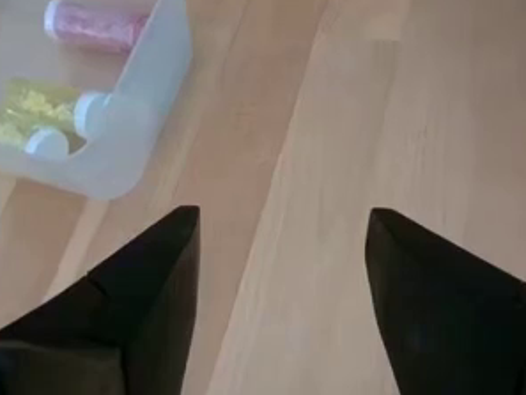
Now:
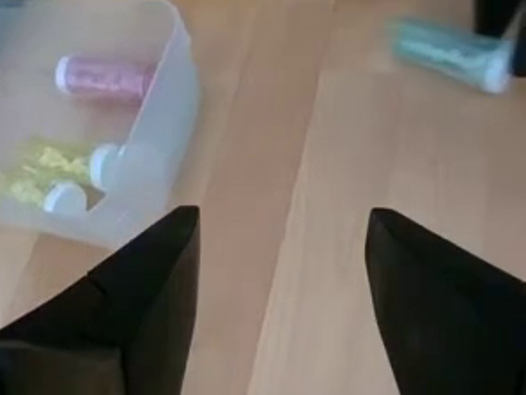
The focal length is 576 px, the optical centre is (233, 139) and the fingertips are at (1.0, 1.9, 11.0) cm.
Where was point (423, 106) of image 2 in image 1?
[415, 77]
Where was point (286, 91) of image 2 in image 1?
[279, 53]
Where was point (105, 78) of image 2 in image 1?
[95, 25]
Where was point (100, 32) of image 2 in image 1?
out of view
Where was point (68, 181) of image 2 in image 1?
[50, 126]
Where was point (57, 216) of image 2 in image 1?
[38, 161]
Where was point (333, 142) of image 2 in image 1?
[324, 109]
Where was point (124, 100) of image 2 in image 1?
[113, 48]
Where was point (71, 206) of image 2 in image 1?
[53, 151]
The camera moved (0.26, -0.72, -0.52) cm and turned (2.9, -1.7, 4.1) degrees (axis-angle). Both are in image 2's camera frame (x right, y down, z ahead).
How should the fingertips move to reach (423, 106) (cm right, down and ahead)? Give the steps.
Match in image 1: (415, 77)
Lens distortion: small
Corrected for the turn = (415, 77) rotated by (-2.9, 1.7, -4.1) degrees = (429, 92)
Disparity in y = 92 - 106 = -14 px
Pixels from centre = 92 - 139 = -47 px
Depth = (focal length * move down - pixels from centre * move ahead) / disparity = (576 * (-0.72) - (-47) * (-0.52)) / (-14) = (-414.72 - 24.44) / (-14) = -439.16 / (-14) = 31.4 cm
Right of the camera = (x - centre x) * depth / focal length = (423 - 233) * 31.4 / 576 = 10.4 cm
Down from the camera = (y - centre y) * depth / focal length = (106 - 139) * 31.4 / 576 = -1.8 cm
Offset = (right, down, depth) - fingertips = (10.4, -1.8, 31.4) - (1.0, 1.9, 11.0) = (9.4, -3.7, 20.4) cm
Between the fingers? no
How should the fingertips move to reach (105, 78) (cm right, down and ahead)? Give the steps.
Match in image 1: (95, 25)
Lens distortion: small
Corrected for the turn = (95, 25) rotated by (-2.9, 1.7, -4.1) degrees = (107, 65)
Disparity in y = 65 - 78 = -13 px
Pixels from centre = 65 - 139 = -74 px
Depth = (focal length * move down - pixels from centre * move ahead) / disparity = (576 * (-0.72) - (-74) * (-0.52)) / (-13) = (-414.72 - 38.48) / (-13) = -453.2 / (-13) = 34.9 cm
Right of the camera = (x - centre x) * depth / focal length = (105 - 233) * 34.9 / 576 = -7.8 cm
Down from the camera = (y - centre y) * depth / focal length = (78 - 139) * 34.9 / 576 = -3.7 cm
Offset = (right, down, depth) - fingertips = (-7.8, -3.7, 34.9) - (1.0, 1.9, 11.0) = (-8.8, -5.6, 23.9) cm
Between the fingers? no
